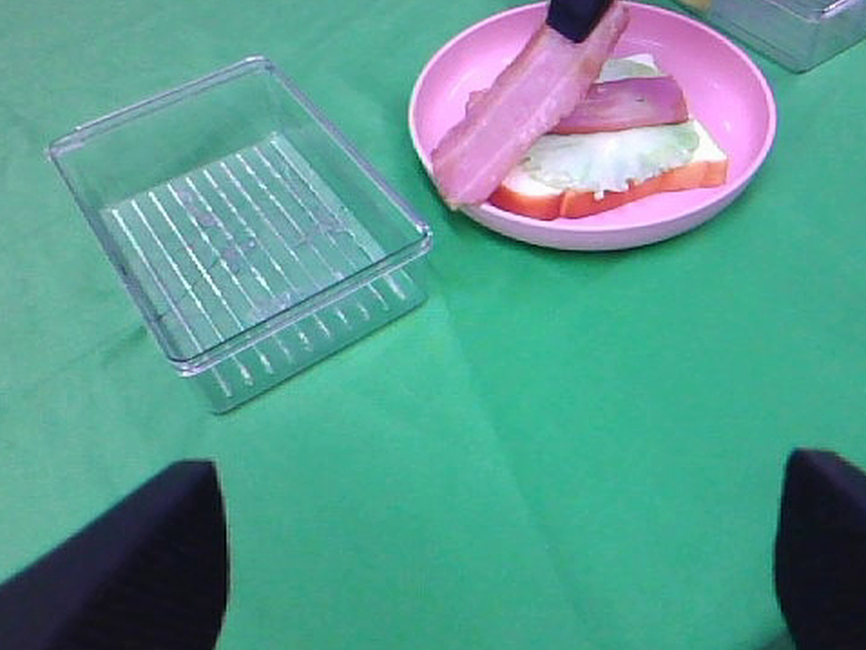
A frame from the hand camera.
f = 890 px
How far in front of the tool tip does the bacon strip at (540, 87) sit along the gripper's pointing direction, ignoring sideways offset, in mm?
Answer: 364 millimetres in the pointing direction.
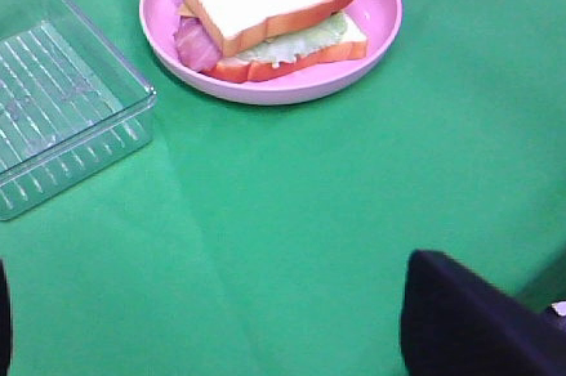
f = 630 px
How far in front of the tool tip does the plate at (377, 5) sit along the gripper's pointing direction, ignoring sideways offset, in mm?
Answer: 421 millimetres in the pointing direction.
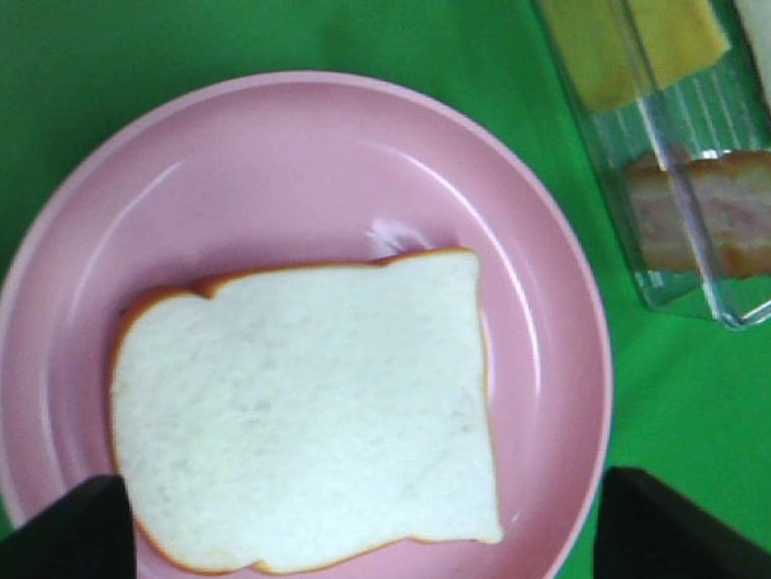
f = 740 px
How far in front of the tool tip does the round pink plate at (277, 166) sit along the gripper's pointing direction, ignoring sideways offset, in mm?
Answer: 153 millimetres in the pointing direction.
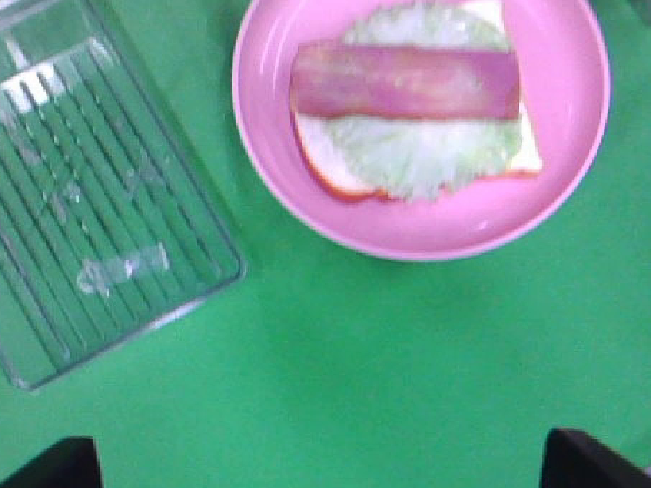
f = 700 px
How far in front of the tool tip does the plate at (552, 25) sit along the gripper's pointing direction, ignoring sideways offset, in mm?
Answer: 335 millimetres in the pointing direction.
